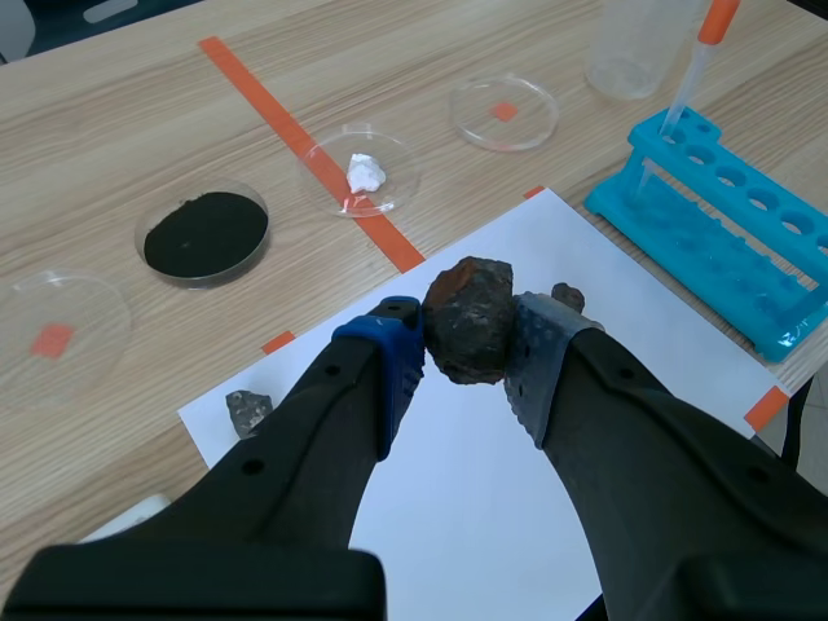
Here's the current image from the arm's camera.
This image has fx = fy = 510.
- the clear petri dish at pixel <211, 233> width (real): 9.4 cm
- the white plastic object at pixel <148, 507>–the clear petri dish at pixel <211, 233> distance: 18.1 cm
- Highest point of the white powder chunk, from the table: 1.7 cm
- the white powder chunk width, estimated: 2.5 cm
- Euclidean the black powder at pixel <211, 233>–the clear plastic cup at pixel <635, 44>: 36.0 cm
